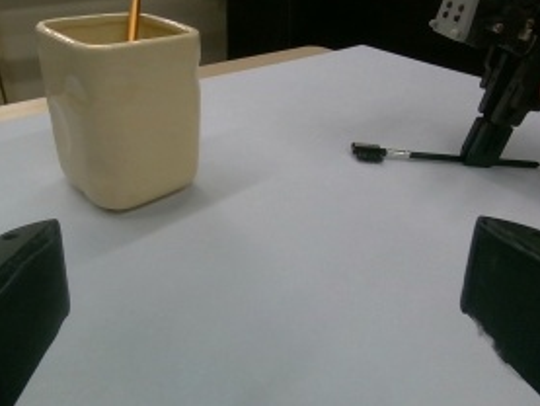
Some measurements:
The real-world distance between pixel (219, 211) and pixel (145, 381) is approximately 13.5 cm.
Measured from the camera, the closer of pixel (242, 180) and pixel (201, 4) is pixel (242, 180).
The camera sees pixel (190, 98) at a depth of 26.7 cm.
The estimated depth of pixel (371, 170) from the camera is 36.4 cm.
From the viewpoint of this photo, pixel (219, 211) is 29.1 cm away.
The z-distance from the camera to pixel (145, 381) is 18.0 cm.
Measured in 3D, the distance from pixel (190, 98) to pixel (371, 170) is 17.0 cm.
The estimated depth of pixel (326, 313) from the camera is 22.6 cm.
